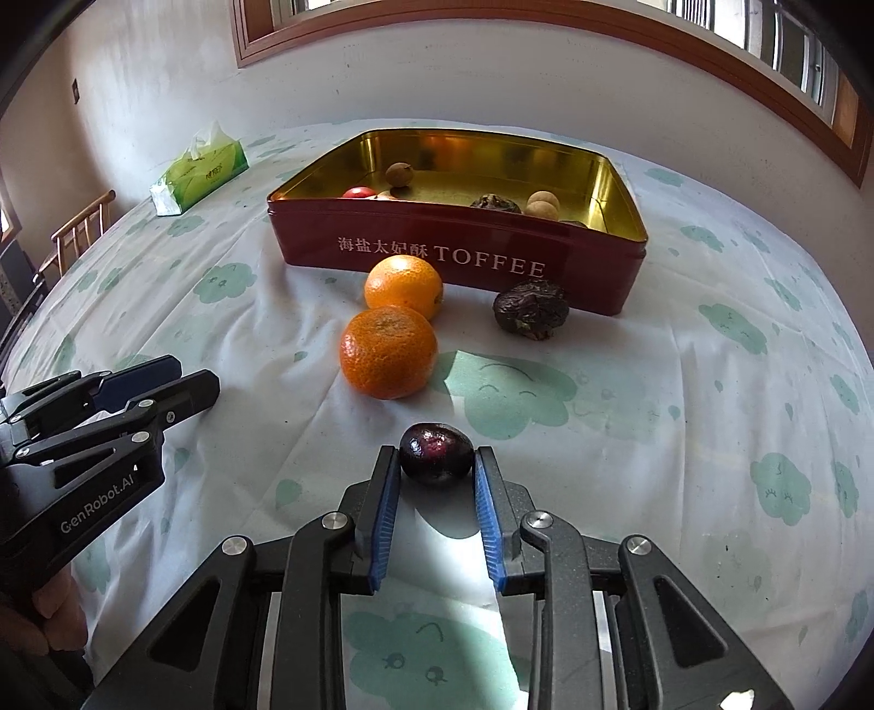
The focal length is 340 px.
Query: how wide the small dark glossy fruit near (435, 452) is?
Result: 2.6 centimeters.
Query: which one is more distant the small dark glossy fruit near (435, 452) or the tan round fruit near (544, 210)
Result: The tan round fruit.
